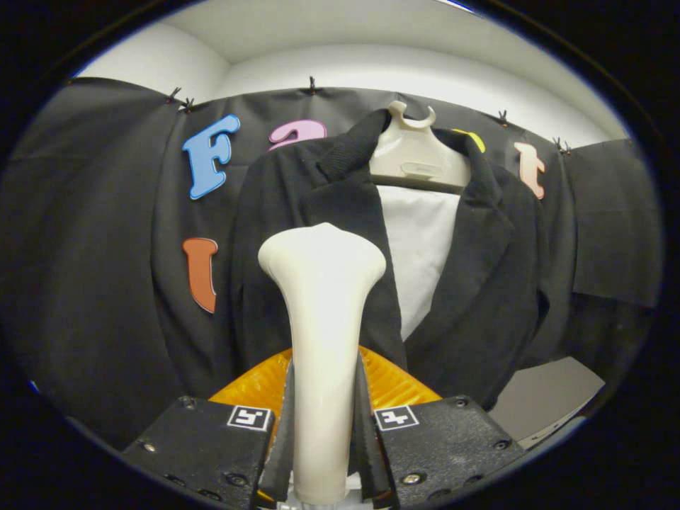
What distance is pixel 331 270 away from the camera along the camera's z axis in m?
0.129

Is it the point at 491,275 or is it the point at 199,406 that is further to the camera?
the point at 491,275

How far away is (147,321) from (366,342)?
2.796 ft

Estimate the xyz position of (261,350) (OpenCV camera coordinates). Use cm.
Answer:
(-7.7, 10.9, 19.9)

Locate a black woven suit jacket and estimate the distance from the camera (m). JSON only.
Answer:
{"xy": [485, 283], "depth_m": 0.194}

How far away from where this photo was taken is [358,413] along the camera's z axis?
69 mm

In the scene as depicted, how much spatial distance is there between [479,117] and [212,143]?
1.064m

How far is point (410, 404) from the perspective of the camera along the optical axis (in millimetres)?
72

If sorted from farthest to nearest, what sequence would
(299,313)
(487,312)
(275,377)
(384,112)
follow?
(384,112) > (487,312) > (299,313) > (275,377)

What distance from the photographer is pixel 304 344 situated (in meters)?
0.109

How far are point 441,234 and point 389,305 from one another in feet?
0.312

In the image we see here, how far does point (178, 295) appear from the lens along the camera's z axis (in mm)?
653

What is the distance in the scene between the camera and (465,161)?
22.6cm

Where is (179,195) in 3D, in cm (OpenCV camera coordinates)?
(-60.6, -26.4, 68.1)

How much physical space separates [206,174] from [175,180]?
15.5cm

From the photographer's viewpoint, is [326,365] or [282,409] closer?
[282,409]

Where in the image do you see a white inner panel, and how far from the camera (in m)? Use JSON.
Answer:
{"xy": [421, 248], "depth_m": 0.211}

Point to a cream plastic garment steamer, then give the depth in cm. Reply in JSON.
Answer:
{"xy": [322, 319], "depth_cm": 11.5}

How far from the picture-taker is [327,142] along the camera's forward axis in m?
0.233

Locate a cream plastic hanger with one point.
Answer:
(414, 152)

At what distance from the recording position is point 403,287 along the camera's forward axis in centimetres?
20.5
